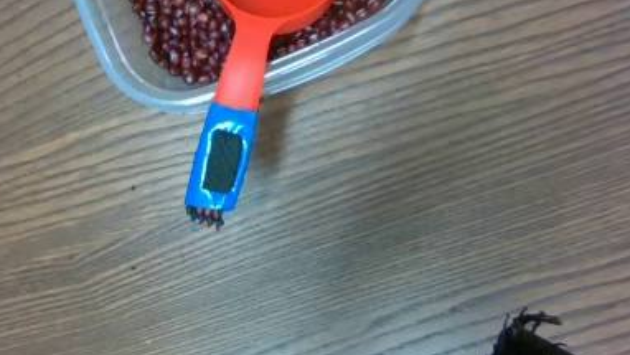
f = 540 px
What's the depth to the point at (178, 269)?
32.7 cm.
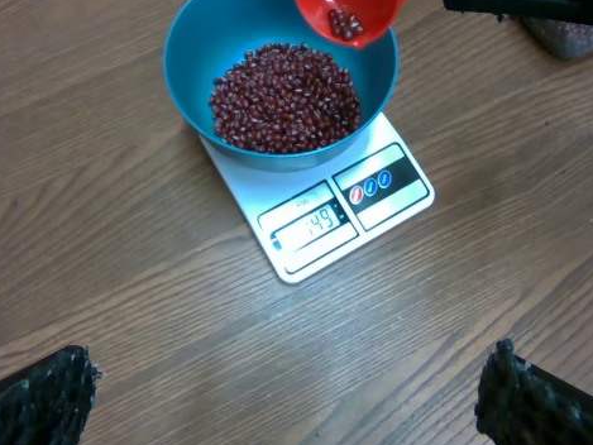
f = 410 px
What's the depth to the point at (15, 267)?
34.6 cm.
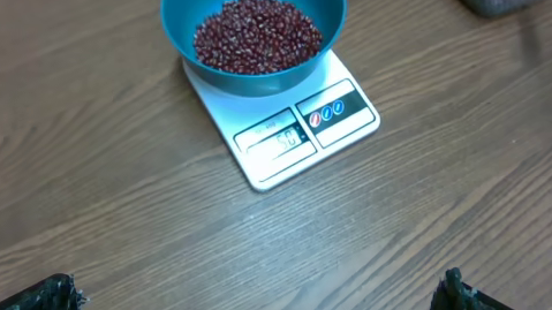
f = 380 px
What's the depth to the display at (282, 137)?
38.0 cm.
